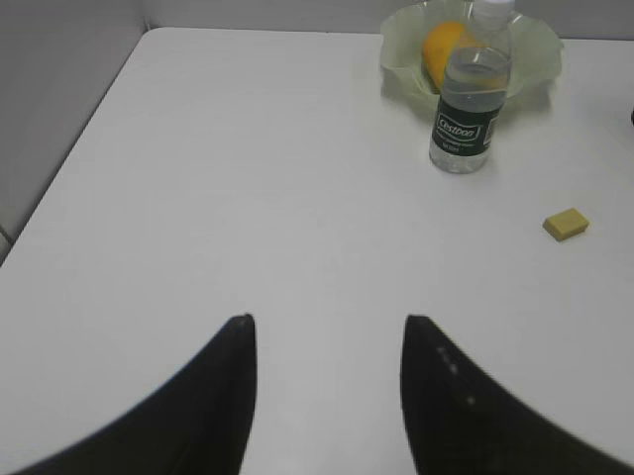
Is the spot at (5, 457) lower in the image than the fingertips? Yes
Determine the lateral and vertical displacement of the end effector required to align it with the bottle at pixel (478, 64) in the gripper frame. Right: 13.3 cm; up: 4.6 cm
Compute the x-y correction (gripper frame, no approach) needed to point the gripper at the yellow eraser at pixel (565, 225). Right: 21.5 cm; down: 8.8 cm
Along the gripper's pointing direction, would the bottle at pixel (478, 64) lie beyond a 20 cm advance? Yes
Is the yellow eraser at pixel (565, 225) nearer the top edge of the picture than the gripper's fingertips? Yes
